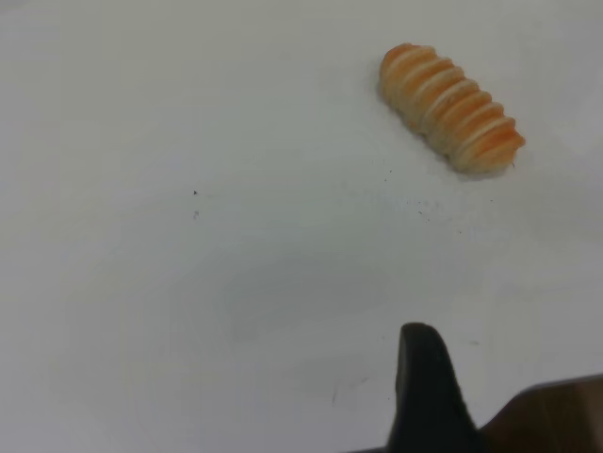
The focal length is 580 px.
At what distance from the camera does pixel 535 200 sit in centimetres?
47.6

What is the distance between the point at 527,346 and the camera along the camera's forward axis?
422mm

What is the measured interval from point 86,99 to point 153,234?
0.546ft

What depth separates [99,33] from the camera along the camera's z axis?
59.0 centimetres

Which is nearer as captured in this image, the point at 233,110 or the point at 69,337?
the point at 69,337

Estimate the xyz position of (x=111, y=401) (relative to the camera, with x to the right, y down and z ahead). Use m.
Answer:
(-0.143, 0.122, 0.423)

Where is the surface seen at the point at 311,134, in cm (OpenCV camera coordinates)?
(0.3, -8.9, 51.9)

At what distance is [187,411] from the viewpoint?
41.6 centimetres

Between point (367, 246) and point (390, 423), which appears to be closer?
point (390, 423)

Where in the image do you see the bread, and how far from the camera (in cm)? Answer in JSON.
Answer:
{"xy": [451, 109], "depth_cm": 47.3}

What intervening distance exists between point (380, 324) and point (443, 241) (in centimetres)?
8.7

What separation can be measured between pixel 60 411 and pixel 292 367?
170 mm

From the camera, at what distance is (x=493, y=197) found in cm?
47.9

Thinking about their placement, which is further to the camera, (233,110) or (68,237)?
(233,110)

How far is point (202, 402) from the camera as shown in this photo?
0.418 meters

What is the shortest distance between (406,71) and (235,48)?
0.581ft

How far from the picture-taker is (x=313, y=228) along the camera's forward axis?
0.476 metres

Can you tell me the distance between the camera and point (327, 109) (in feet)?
1.740
